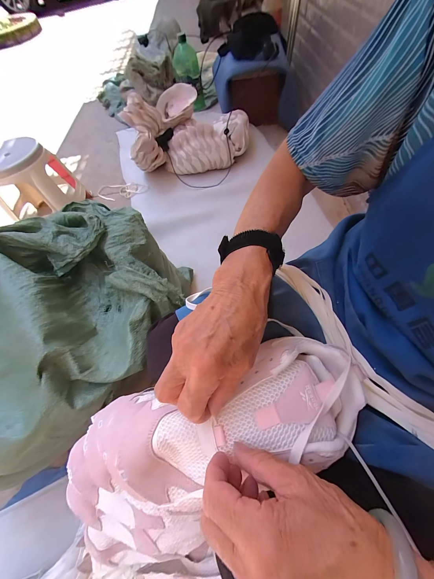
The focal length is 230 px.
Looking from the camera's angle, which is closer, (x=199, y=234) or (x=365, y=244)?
(x=365, y=244)

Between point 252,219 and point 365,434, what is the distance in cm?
24.9

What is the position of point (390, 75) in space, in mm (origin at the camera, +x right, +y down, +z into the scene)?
(137, -169, 185)

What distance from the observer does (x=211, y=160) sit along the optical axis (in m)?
1.17

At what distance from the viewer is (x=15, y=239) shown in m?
0.49

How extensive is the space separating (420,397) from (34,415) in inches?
19.49

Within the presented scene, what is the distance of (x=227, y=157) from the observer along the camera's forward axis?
1.18 meters

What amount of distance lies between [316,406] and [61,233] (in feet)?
1.85

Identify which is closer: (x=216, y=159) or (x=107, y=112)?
(x=216, y=159)

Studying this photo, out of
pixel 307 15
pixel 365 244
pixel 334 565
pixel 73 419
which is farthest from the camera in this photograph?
pixel 307 15

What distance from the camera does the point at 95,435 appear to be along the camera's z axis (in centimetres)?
25.3

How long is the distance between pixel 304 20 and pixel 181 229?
1.39m

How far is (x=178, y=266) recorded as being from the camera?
37.11 inches

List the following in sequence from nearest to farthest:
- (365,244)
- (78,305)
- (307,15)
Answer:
(365,244) < (78,305) < (307,15)

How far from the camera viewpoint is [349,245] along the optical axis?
34.2 cm

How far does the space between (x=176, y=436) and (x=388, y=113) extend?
1.111ft

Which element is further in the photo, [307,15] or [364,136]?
[307,15]

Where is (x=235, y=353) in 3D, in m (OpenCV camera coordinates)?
(0.014, 0.049, 0.179)

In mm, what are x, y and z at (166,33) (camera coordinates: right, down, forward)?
(-391, -1996, 1830)

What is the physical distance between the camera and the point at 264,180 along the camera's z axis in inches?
10.68

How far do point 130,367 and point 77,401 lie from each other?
8.7cm

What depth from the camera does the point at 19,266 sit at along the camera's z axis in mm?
445

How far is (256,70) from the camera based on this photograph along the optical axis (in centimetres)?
116.6
